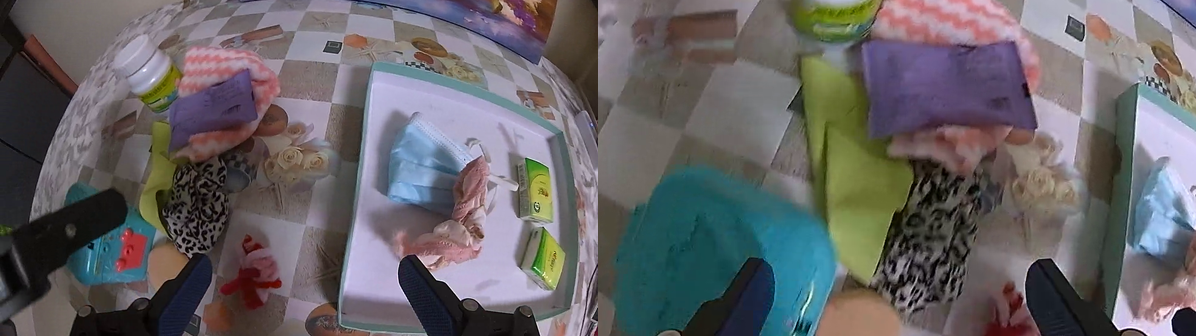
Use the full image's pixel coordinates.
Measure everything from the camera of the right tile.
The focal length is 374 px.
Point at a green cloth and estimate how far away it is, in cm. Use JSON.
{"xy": [856, 185], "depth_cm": 19.9}
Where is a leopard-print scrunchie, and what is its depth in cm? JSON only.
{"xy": [928, 239], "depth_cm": 19.1}
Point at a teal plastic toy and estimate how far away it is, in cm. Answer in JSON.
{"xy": [716, 275], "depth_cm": 11.6}
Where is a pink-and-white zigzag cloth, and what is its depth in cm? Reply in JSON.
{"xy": [949, 6], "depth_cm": 22.2}
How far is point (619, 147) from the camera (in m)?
0.200
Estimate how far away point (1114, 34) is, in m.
0.306
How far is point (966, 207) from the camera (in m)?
0.196
